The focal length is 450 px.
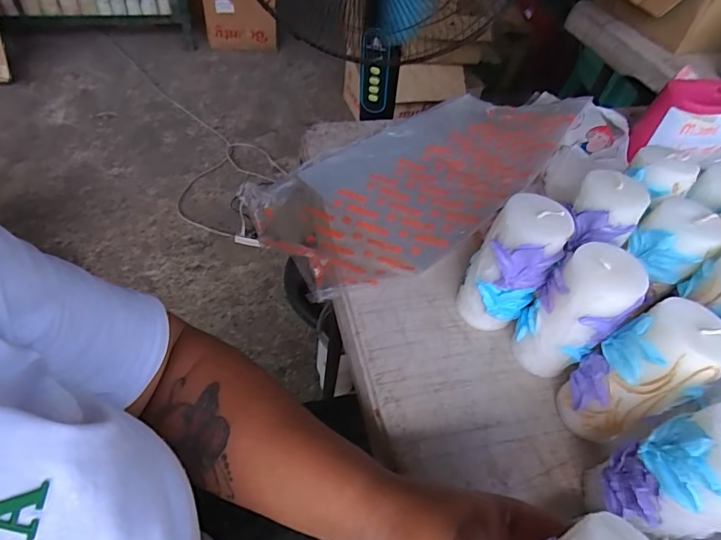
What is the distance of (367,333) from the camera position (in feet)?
1.176

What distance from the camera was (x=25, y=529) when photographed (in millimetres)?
153

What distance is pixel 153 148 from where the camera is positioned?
1.664 metres

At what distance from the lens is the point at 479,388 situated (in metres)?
0.336

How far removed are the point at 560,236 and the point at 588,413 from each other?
0.122m

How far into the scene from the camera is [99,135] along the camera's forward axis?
1.704 m

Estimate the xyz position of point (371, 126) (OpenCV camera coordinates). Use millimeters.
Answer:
(13, -174, 544)

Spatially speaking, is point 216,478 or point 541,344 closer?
point 216,478

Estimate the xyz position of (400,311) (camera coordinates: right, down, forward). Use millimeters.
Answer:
(33, 35, 374)

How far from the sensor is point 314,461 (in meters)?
0.261

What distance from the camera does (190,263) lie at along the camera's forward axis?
1330 millimetres

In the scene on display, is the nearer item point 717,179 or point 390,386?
point 390,386

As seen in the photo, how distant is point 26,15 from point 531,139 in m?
2.337

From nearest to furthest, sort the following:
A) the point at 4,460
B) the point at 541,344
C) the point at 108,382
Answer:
the point at 4,460 → the point at 108,382 → the point at 541,344

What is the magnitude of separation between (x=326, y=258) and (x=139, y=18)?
2.275 meters

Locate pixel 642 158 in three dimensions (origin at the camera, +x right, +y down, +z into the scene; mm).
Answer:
(234, -92, 376)

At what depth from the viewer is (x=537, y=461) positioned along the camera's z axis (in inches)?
12.06

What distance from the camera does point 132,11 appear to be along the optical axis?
1946mm

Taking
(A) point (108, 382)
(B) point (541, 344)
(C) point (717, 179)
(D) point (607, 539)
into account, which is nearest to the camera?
(D) point (607, 539)

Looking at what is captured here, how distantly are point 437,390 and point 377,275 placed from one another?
0.364 feet

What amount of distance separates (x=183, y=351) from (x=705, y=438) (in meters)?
0.306

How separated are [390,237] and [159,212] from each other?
124.2cm

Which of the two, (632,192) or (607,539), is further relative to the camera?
(632,192)
